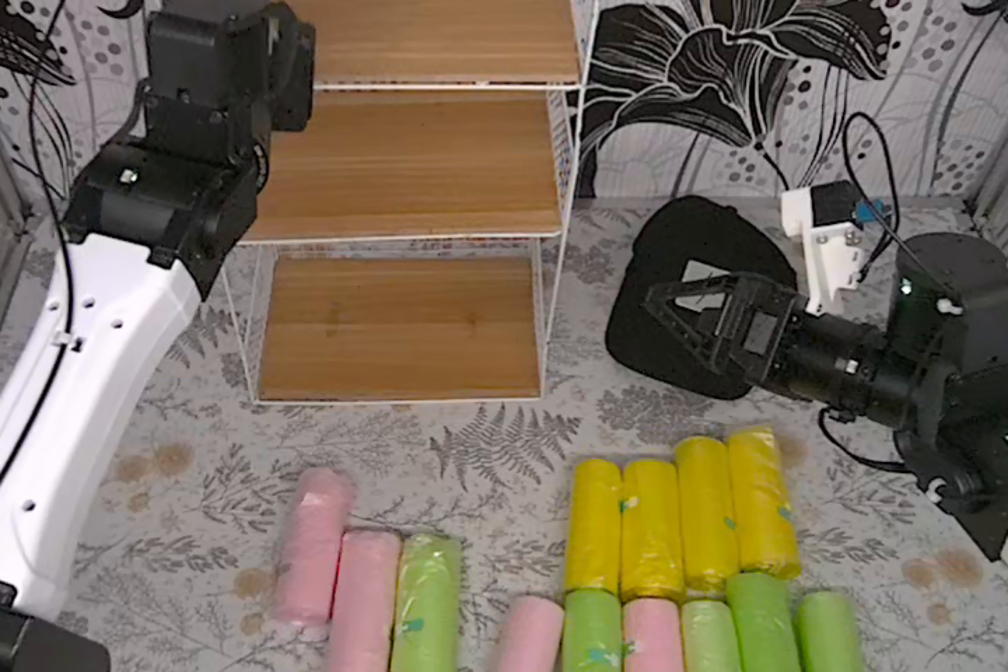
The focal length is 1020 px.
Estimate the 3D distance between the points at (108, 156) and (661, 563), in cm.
59.6
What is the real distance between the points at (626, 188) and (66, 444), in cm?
91.4
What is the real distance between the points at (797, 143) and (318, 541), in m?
0.731
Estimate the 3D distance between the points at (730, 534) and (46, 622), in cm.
63.8
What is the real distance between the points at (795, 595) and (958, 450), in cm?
39.3
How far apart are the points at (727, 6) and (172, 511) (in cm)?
76.4
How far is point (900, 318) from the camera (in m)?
0.596
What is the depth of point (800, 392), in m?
0.667
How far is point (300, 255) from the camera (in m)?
1.173
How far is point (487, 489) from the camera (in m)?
0.995
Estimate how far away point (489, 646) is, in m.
0.892
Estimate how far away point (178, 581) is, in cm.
93.8
